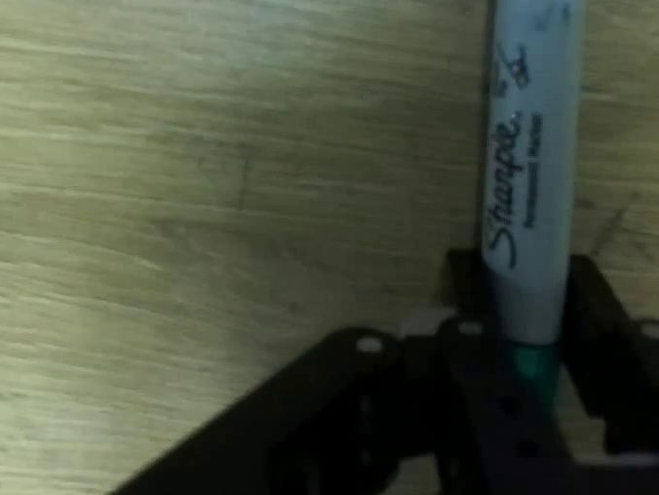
the marker at (531, 126) depth value (centimeters): 14.0
depth at the point at (477, 438) (centimeters): 9.0
Distance (the point at (605, 13), the marker at (531, 126)) (centimeters): 3.7
the point at (278, 82) depth estimate (centimeters): 16.0
the point at (425, 132) range from camera (centimeters): 16.3
measured distance the point at (477, 438) to the point at (45, 254) (centimeters): 12.2
straight-line distance the point at (150, 228) to the point at (425, 132) (centimeters): 6.8
the point at (232, 305) distance from lens (centimeters): 17.7
